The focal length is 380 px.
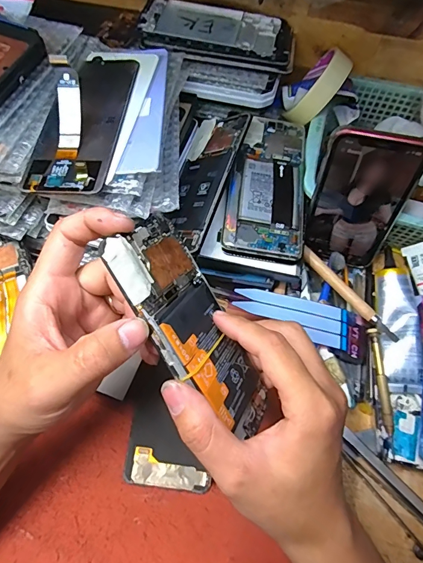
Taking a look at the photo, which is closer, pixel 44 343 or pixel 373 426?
pixel 44 343

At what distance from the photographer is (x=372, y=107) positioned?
45.2cm

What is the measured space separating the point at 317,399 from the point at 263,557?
0.164 meters

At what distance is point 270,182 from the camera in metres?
0.371

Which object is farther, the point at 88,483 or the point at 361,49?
the point at 361,49

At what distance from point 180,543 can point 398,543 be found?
0.171 meters

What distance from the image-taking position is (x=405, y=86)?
0.429 meters

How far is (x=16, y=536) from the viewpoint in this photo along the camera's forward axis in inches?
11.47

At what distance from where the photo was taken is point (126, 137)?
0.313 meters

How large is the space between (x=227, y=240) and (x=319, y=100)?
18.6 cm

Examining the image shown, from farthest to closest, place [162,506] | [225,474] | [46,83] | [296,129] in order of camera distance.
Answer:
[296,129] > [46,83] > [162,506] > [225,474]

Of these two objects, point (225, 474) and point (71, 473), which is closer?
point (225, 474)

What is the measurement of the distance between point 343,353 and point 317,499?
0.530 feet

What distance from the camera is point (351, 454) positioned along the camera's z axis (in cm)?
33.0

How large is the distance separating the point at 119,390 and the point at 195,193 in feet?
0.637

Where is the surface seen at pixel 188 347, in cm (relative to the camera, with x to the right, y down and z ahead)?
(-1.4, 4.0, 22.6)

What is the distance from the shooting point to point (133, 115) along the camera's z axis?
0.324m

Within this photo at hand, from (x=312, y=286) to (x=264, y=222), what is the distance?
0.280 feet

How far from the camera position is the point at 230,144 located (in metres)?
0.369

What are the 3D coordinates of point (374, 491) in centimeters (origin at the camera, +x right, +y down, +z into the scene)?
(13.5, 17.4, 32.0)

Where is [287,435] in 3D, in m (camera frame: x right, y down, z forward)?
(0.042, 0.086, 0.214)

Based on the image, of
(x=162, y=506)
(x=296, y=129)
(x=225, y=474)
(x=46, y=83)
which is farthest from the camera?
(x=296, y=129)

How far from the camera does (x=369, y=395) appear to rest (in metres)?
0.349
